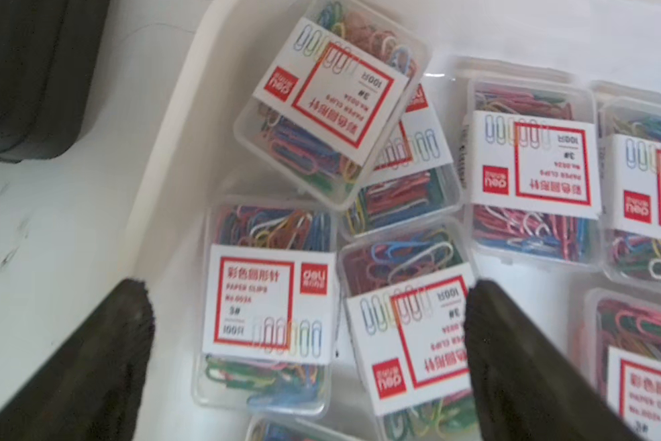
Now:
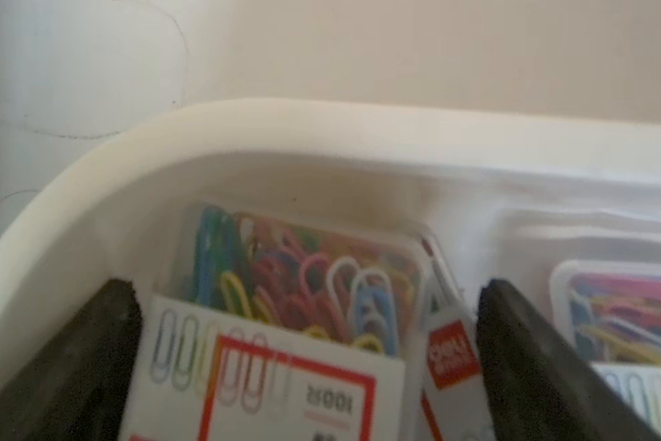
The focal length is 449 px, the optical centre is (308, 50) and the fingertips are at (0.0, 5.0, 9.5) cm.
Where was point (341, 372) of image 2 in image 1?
[380, 72]
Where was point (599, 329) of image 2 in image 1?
[487, 106]
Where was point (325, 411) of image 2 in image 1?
[368, 83]
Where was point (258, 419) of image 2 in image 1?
[338, 77]
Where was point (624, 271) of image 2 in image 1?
[506, 89]
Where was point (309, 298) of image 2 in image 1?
[369, 41]
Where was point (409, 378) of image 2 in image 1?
[407, 85]
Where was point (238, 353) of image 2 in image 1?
[336, 51]
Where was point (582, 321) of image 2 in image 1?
[479, 104]
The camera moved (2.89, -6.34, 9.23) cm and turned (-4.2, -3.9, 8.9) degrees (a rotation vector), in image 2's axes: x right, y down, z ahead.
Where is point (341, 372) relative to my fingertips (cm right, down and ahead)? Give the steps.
In image 1: (380, 72)
Lens distortion: small
With the camera's turn undone = (380, 72) rotated by (4.2, 3.9, -8.9) degrees = (412, 25)
Disparity in y = 25 − 372 = -347 px
Pixels from centre = 25 − 50 = -25 px
Depth = (focal length × move down − pixels from centre × move ahead) / disparity = (449 × (-6.34) − (-25) × 9.23) / (-347) = (-2846.66 − (-230.75)) / (-347) = -2615.91 / (-347) = 7.5 cm
Right of the camera ≈ 0.6 cm
Down from the camera ≈ 5.1 cm
Offset = (right, down, depth) − fingertips = (0.6, 5.1, 7.5) − (0.0, 5.0, 9.5) = (0.6, 0.1, -2.0) cm
Between the fingers? yes
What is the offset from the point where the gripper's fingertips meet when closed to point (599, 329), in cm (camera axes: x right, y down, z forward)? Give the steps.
In image 1: (487, 106)
Lens distortion: small
With the camera's turn undone = (487, 106) rotated by (4.2, 3.9, -8.9) degrees = (527, 43)
Disparity in y = 43 − 329 = -286 px
Pixels from centre = 43 − 50 = -7 px
Depth = (focal length × move down − pixels from centre × move ahead) / disparity = (449 × (-6.34) − (-7) × 9.23) / (-286) = (-2846.66 − (-64.61)) / (-286) = -2782.05 / (-286) = 9.7 cm
Right of the camera ≈ 6.3 cm
Down from the camera ≈ 5.7 cm
Offset = (right, down, depth) − fingertips = (6.3, 5.7, 9.7) − (0.0, 5.0, 9.5) = (6.3, 0.7, 0.2) cm
Between the fingers? no
